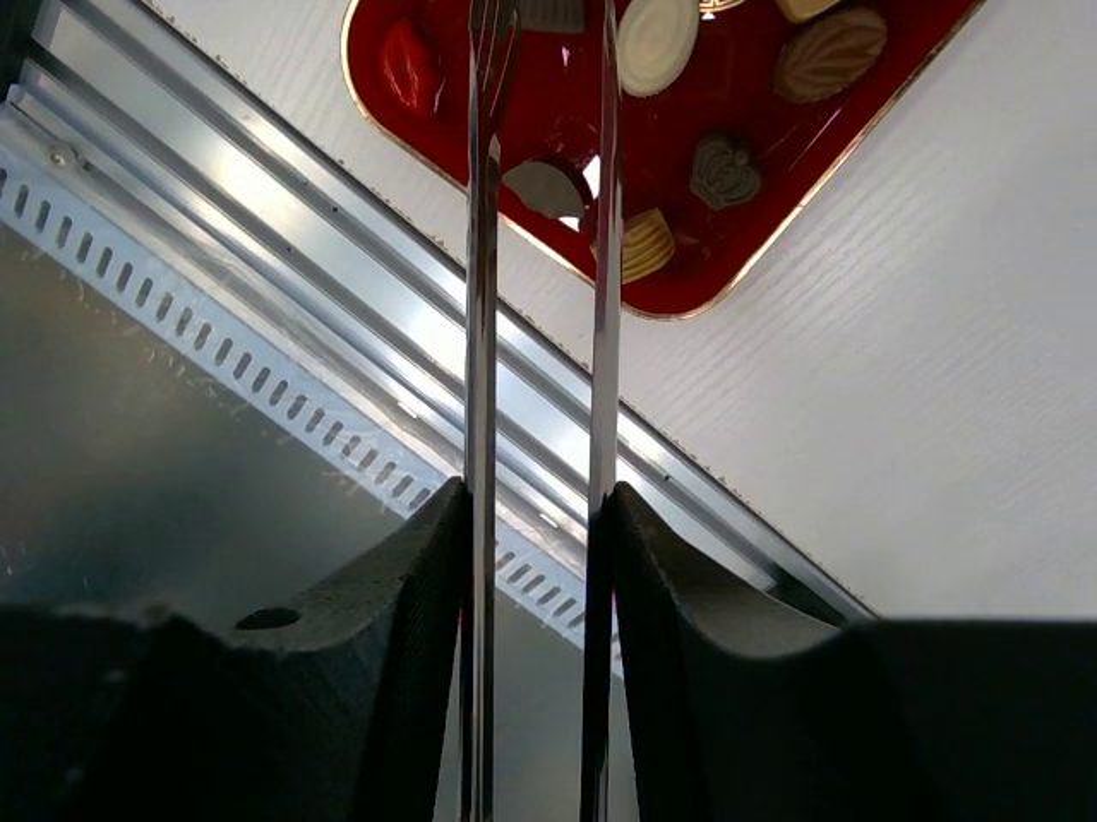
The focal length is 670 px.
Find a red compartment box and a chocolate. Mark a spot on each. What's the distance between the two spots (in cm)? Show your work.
Red compartment box: at (722, 95), depth ≈ 23.5 cm
Chocolate: at (725, 178), depth ≈ 23.4 cm
Difference across the image ≈ 3.0 cm
Depth difference = 23.5 − 23.4 = 0.1 cm
Distance = √(difference across the image² + depth difference²) = √(3.0² + 0.1²) = 3.0 cm
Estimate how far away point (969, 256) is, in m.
0.248
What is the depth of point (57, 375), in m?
0.350
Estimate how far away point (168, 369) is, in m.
0.336
